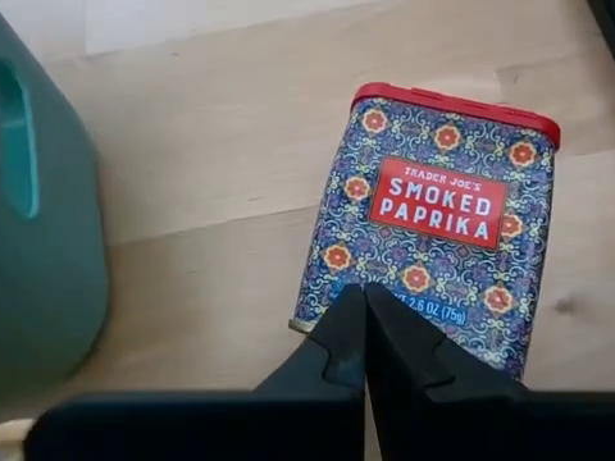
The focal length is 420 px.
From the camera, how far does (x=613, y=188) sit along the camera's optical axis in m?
0.161

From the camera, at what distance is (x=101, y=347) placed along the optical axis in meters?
0.160

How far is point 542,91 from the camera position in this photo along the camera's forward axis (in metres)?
0.172

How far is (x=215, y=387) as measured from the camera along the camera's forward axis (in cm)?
15.2

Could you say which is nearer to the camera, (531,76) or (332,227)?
(332,227)

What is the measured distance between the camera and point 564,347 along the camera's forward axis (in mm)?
149

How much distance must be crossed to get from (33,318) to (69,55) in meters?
0.131

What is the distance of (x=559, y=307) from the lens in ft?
0.500

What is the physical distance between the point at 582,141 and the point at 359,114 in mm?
100

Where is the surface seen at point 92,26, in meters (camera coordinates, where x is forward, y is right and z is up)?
(0.195, -0.099, 0.095)

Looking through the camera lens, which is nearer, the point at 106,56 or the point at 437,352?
the point at 437,352

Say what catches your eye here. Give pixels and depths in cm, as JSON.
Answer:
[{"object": "smoked paprika tin", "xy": [438, 243], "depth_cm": 12.6}]

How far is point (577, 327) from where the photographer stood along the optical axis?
0.493 ft

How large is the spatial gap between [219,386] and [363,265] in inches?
2.84

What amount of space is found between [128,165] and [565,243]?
7.07 inches

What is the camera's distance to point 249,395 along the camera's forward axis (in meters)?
0.035

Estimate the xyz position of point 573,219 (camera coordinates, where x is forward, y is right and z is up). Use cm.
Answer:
(15.9, 10.6, 0.4)
